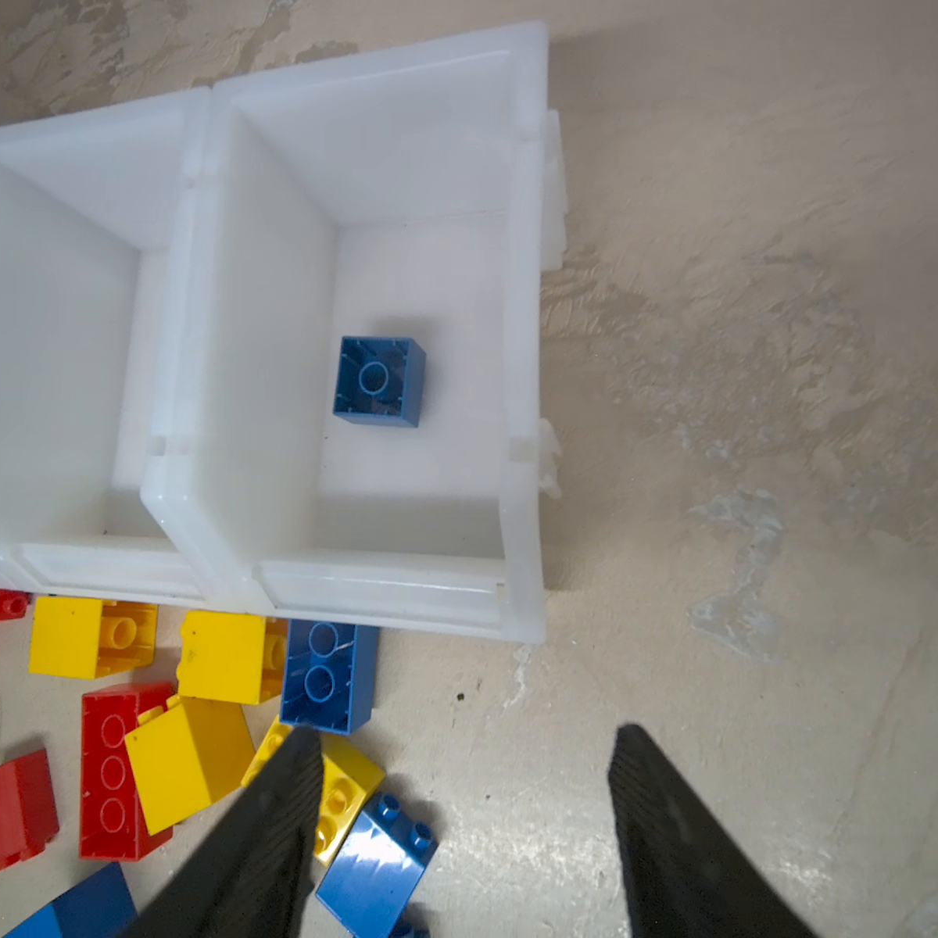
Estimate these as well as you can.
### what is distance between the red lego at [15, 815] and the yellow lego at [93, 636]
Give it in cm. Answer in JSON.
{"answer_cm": 10.3}

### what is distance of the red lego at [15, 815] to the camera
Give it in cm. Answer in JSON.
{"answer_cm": 25.4}

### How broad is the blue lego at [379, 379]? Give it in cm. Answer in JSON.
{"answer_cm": 3.6}

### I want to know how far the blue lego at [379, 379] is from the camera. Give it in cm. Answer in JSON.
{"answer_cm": 22.9}

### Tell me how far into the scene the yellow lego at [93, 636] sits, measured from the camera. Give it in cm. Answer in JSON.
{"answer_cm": 23.4}

